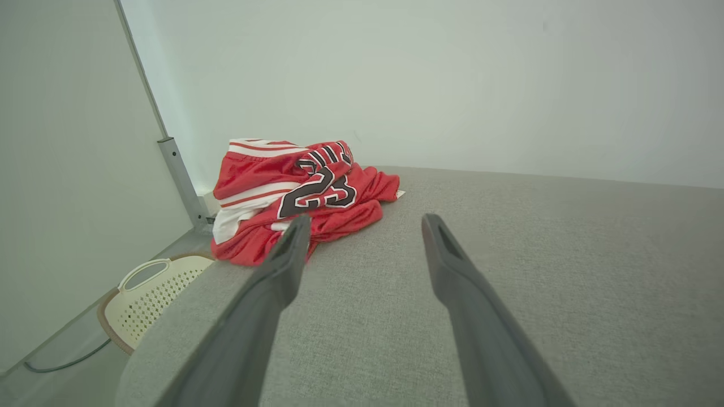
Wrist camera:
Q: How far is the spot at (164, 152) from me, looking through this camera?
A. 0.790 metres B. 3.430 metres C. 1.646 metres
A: A
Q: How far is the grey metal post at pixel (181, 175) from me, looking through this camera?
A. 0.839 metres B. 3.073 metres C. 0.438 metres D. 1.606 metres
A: A
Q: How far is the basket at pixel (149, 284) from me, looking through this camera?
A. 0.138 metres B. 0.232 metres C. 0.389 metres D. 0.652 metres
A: D
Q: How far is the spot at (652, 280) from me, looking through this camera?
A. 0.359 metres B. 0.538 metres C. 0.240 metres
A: C
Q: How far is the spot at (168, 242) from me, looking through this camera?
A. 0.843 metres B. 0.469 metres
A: A
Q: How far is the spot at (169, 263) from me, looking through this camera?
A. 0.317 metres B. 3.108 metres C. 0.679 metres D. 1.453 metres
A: C
